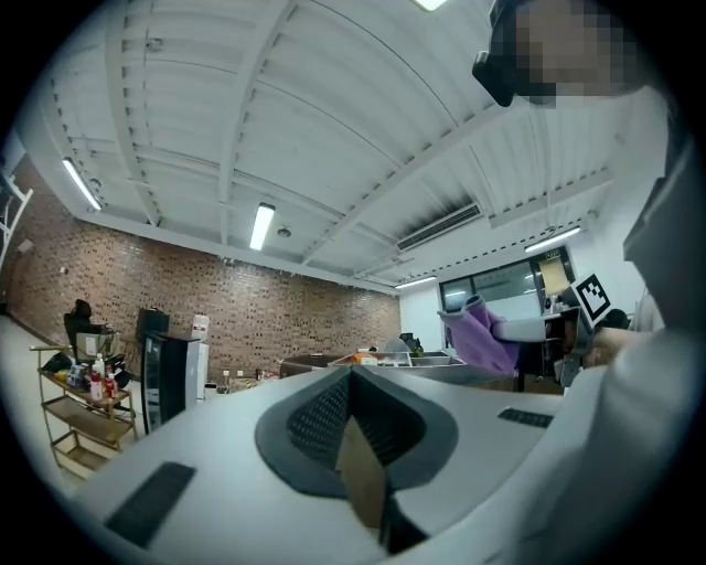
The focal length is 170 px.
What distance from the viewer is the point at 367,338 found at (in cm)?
639.6

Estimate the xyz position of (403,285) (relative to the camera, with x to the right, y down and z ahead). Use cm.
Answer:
(207.7, 15.0, 707.2)

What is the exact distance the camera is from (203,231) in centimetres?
363.9

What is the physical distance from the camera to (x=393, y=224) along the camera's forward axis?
13.028ft

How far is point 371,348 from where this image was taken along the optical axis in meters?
5.798

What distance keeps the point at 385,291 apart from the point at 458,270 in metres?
3.264

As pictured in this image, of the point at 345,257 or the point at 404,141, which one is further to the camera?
the point at 345,257

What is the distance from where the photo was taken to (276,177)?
256.2 cm

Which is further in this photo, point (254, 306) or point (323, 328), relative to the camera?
point (323, 328)

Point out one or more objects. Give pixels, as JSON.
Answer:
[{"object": "cart", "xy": [91, 418]}]

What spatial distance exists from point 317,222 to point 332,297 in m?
2.851

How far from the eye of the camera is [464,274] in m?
5.881

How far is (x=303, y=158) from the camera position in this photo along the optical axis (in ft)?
7.469

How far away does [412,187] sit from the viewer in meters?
2.845

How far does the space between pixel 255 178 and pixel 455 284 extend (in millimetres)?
7552

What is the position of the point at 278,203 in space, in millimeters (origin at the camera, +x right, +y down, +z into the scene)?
(-1632, -1666, 3171)

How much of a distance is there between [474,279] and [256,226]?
7.351 meters

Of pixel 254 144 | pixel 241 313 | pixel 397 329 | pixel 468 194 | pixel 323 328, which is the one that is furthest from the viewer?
pixel 397 329
